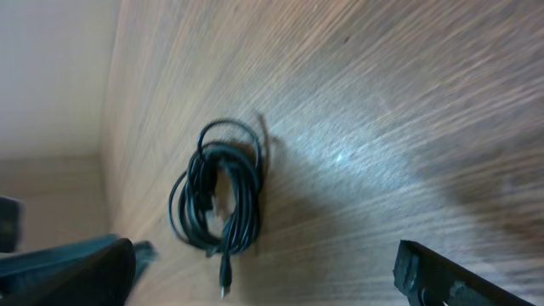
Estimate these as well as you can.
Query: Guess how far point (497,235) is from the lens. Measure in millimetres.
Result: Roughly 94 mm
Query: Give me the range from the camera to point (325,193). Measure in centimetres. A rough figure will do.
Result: Roughly 15 cm
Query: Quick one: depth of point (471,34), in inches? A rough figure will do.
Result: Roughly 4 in
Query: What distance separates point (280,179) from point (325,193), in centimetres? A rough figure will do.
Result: Roughly 4 cm
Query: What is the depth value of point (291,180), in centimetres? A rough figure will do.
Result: Roughly 17 cm
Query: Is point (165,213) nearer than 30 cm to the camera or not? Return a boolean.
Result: False
